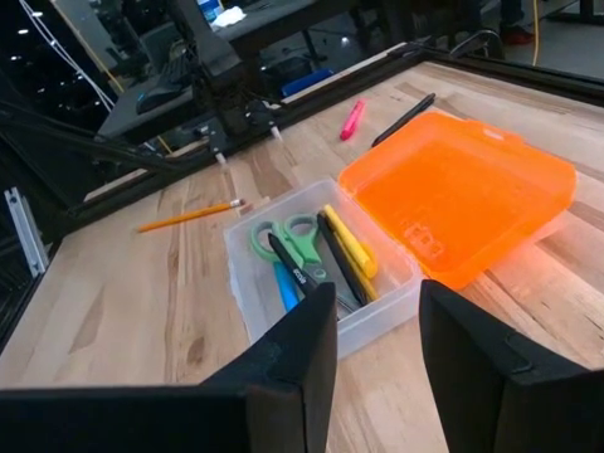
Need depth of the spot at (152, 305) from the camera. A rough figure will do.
45cm
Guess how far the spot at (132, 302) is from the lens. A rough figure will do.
48cm
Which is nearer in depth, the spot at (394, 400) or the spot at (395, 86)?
the spot at (394, 400)
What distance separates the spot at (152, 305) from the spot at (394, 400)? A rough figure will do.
30cm
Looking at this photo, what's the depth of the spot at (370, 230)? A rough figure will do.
36cm
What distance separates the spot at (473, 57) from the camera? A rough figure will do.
62cm
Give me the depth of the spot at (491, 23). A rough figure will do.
310cm
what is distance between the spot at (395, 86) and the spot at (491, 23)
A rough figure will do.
308cm
